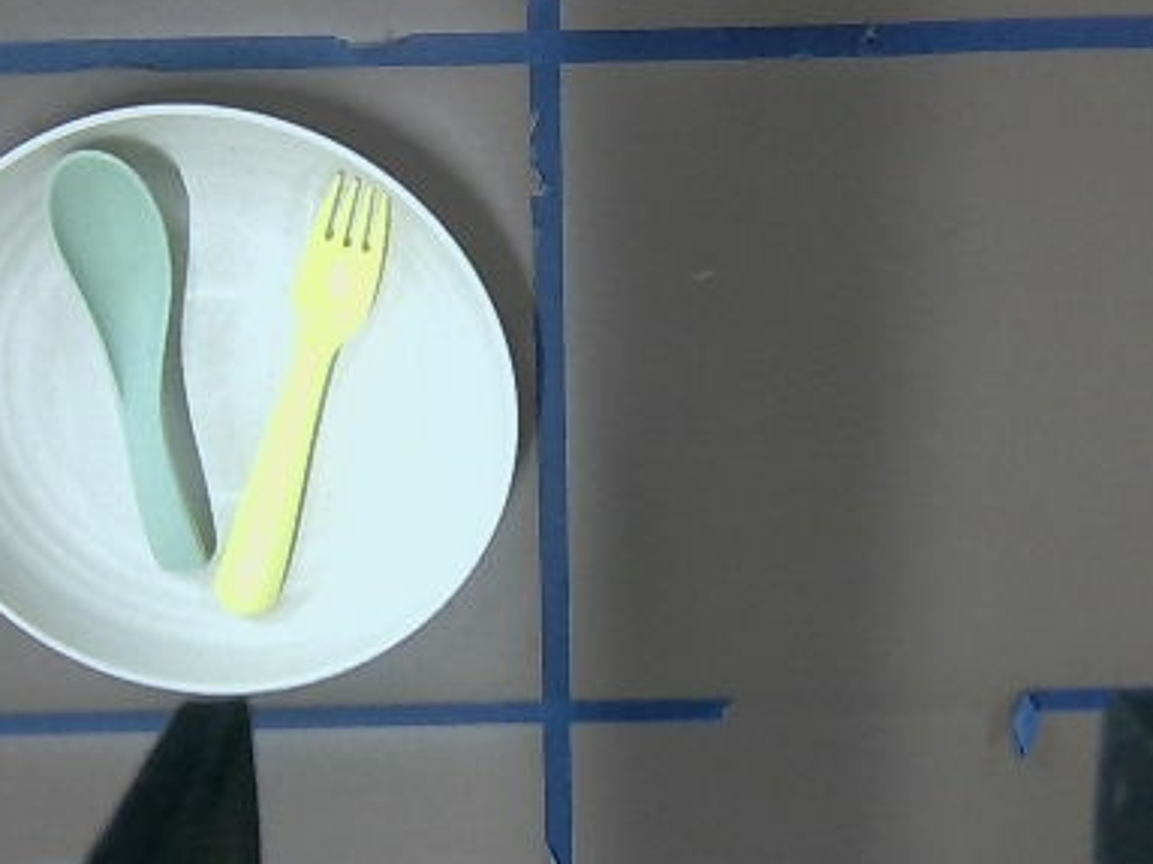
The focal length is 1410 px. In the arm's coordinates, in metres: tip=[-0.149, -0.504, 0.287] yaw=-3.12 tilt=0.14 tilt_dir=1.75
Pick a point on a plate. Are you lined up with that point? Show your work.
Plate: pixel (1, 407)
Where the gripper would land: (606, 184)
Error right in the image ~ -0.202 m
Error up in the image ~ -0.069 m
Image right, in the arm's axes = (cos(yaw), sin(yaw)) = (cos(-3.12), sin(-3.12)) = (-1.000, -0.022)
Image up, in the arm's axes = (-sin(yaw), cos(yaw)) = (0.022, -1.000)
Move = error right * image right + error up * image up = -0.202 * (-1.000, -0.022) + (-0.069) * (0.022, -1.000) = (0.200, 0.073) m
Target = tip + move = (-0.149, -0.504) + (0.200, 0.073) = (0.051, -0.431) m
Length of the move = sqrt(0.200**2 + 0.073**2) = 0.213 m
Lined up (within 0.02 m)? 0.213 >= 0.02, so no
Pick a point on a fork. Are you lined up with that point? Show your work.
Fork: pixel (338, 284)
Where the gripper would land: (606, 184)
Error right in the image ~ -0.086 m
Error up in the image ~ -0.028 m
Image right, in the arm's axes = (cos(yaw), sin(yaw)) = (cos(-3.12), sin(-3.12)) = (-1.000, -0.022)
Image up, in the arm's axes = (-sin(yaw), cos(yaw)) = (0.022, -1.000)
Move = error right * image right + error up * image up = -0.086 * (-1.000, -0.022) + (-0.028) * (0.022, -1.000) = (0.085, 0.030) m
Target = tip + move = (-0.149, -0.504) + (0.085, 0.030) = (-0.064, -0.474) m
Length of the move = sqrt(0.085**2 + 0.030**2) = 0.090 m
Lined up (within 0.02 m)? 0.090 >= 0.02, so no
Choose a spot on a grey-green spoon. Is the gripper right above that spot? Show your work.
Grey-green spoon: pixel (109, 233)
Where the gripper would land: (606, 184)
Error right in the image ~ -0.158 m
Error up in the image ~ -0.011 m
Image right, in the arm's axes = (cos(yaw), sin(yaw)) = (cos(-3.12), sin(-3.12)) = (-1.000, -0.022)
Image up, in the arm's axes = (-sin(yaw), cos(yaw)) = (0.022, -1.000)
Move = error right * image right + error up * image up = -0.158 * (-1.000, -0.022) + (-0.011) * (0.022, -1.000) = (0.158, 0.014) m
Target = tip + move = (-0.149, -0.504) + (0.158, 0.014) = (0.009, -0.490) m
Length of the move = sqrt(0.158**2 + 0.014**2) = 0.159 m
Lined up (within 0.02 m)? 0.159 >= 0.02, so no
